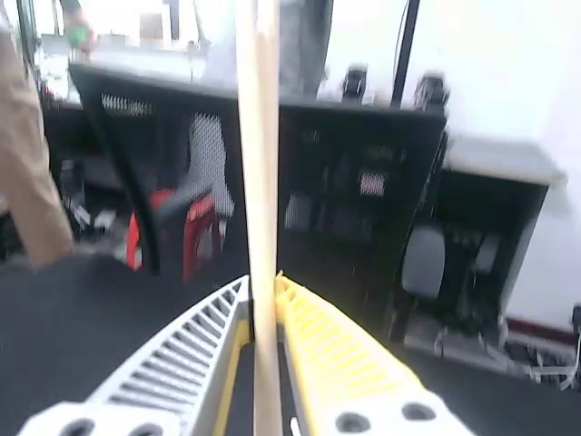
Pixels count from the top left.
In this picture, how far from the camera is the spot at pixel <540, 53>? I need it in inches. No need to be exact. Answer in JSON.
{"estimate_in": 58}

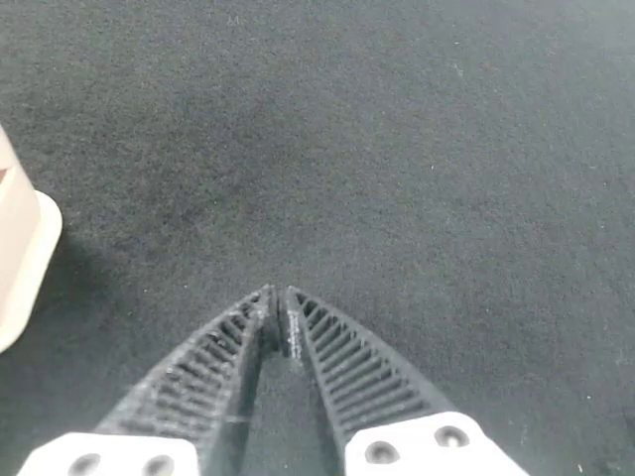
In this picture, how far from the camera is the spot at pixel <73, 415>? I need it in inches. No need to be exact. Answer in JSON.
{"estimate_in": 6}

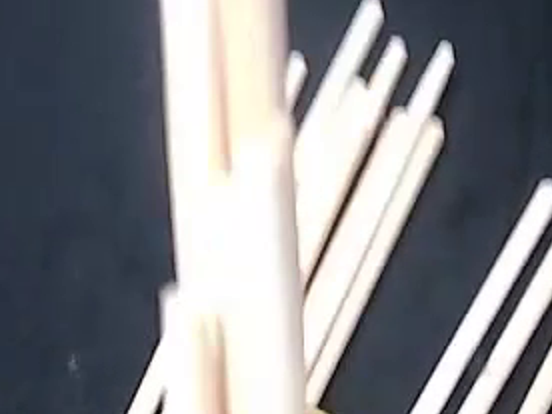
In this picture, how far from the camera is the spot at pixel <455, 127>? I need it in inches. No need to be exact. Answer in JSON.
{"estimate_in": 9}

